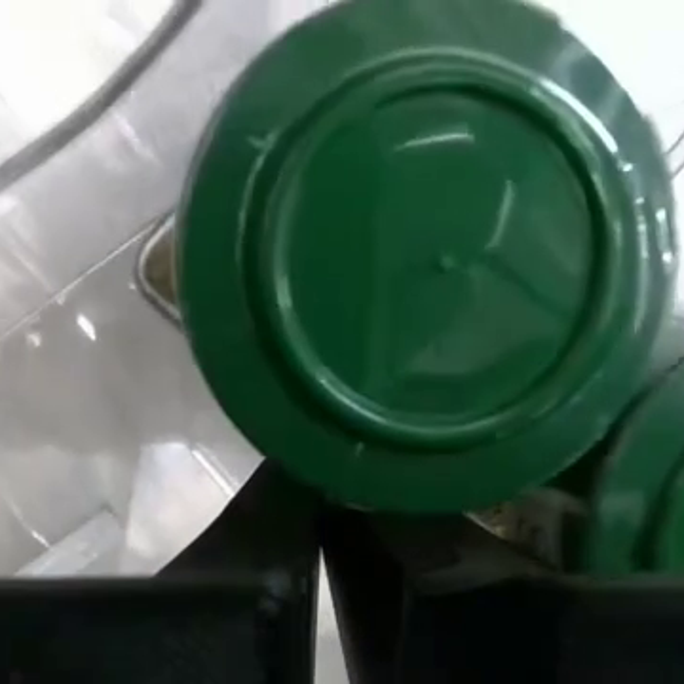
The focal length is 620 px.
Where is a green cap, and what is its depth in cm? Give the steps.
Position in the image: (428, 259)
Endpoints: (181, 255), (671, 255)
Apparent size = 671 - 181 = 490 px
True size ≈ 6.2 cm
Depth = focal length × true size / apparent size = 620 × 6.2 / 490 = 7.8 cm
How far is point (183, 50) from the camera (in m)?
0.152
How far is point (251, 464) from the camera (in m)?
0.167
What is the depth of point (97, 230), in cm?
15.5
